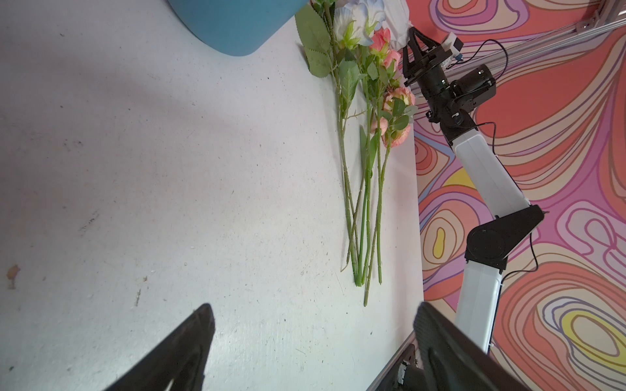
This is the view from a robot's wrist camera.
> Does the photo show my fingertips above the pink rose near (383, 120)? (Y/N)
N
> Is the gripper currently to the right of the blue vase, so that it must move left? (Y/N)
Y
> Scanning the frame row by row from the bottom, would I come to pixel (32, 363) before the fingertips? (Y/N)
Y
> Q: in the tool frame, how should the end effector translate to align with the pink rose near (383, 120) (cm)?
Right 14.2 centimeters; up 0.9 centimeters
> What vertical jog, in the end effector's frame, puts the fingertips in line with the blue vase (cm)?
Up 12.1 centimeters
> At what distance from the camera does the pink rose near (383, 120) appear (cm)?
44.7 centimeters
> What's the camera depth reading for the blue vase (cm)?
17.6 centimeters
